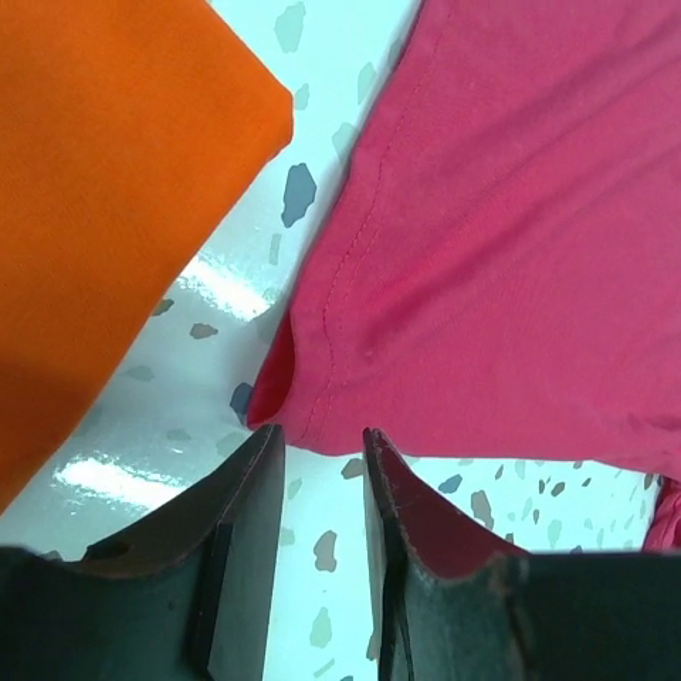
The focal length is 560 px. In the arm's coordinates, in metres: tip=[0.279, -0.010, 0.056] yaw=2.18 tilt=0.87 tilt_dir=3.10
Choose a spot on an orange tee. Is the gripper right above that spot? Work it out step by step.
Orange tee: at (77, 141)
Where the gripper would land: (241, 394)
Gap right in the picture ~ -0.051 m
Gap up in the picture ~ 0.072 m
Picture right, in the arm's axes = (cos(yaw), sin(yaw)) = (cos(2.18), sin(2.18)) = (-0.572, 0.820)
Picture up, in the arm's axes = (-sin(yaw), cos(yaw)) = (-0.820, -0.572)
Move = gap right * picture right + gap up * picture up = -0.051 * (-0.572, 0.820) + 0.072 * (-0.820, -0.572) = (-0.030, -0.083) m
Target = tip + move = (0.279, -0.010) + (-0.030, -0.083) = (0.249, -0.093) m
Distance to move = sqrt((-0.030)**2 + (-0.083)**2) = 0.088 m
Lined up (within 0.02 m)? 0.088 >= 0.02, so no
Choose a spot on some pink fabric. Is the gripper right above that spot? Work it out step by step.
Pink fabric: at (549, 273)
Where the gripper would land: (241, 394)
Gap right in the picture ~ 0.173 m
Gap up in the picture ~ 0.037 m
Picture right, in the arm's axes = (cos(yaw), sin(yaw)) = (cos(2.18), sin(2.18)) = (-0.572, 0.820)
Picture up, in the arm's axes = (-sin(yaw), cos(yaw)) = (-0.820, -0.572)
Move = gap right * picture right + gap up * picture up = 0.173 * (-0.572, 0.820) + 0.037 * (-0.820, -0.572) = (-0.129, 0.121) m
Target = tip + move = (0.279, -0.010) + (-0.129, 0.121) = (0.150, 0.111) m
Distance to move = sqrt((-0.129)**2 + 0.121**2) = 0.177 m
Lined up (within 0.02 m)? 0.177 >= 0.02, so no
